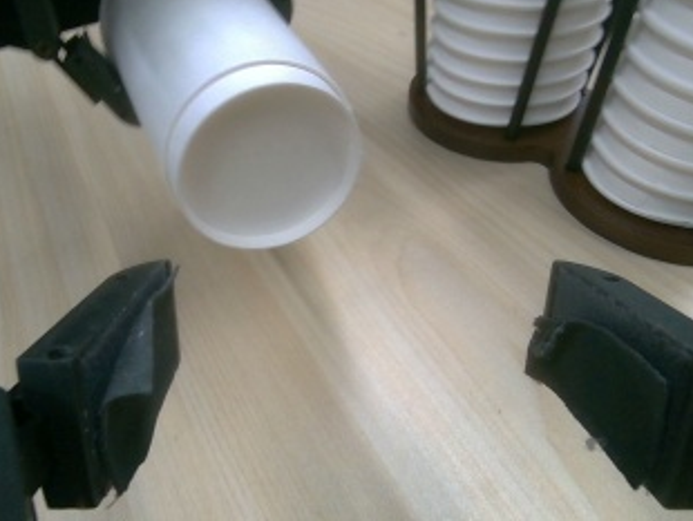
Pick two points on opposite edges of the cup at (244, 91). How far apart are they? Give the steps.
True size ≈ 5.6 cm
Edges: (151, 136), (314, 58)
Apparent size = √((314 − 151)² + (136 − 58)²) = 181 px
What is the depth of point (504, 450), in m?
0.162
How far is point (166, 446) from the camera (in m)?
0.170
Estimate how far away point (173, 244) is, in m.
0.236
